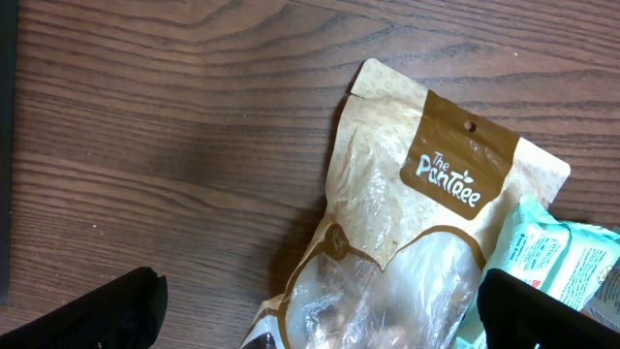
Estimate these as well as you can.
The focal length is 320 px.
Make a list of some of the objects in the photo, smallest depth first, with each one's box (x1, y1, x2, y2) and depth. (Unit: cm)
brown and white snack bag: [242, 59, 570, 348], 18.1 cm
teal plastic packet: [451, 195, 620, 349], 18.2 cm

